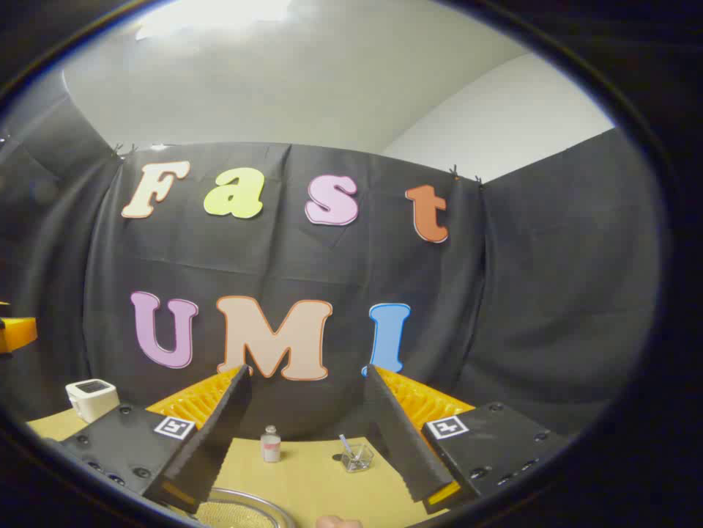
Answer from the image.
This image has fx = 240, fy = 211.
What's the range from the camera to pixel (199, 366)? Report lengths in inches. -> about 23.4 in
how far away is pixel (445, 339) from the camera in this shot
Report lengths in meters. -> about 0.823 m
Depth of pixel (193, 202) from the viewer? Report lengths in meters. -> about 0.701 m
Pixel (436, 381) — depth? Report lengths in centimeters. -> about 80.3 cm
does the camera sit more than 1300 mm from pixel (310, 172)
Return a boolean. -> false
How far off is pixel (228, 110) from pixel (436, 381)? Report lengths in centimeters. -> about 267.2 cm
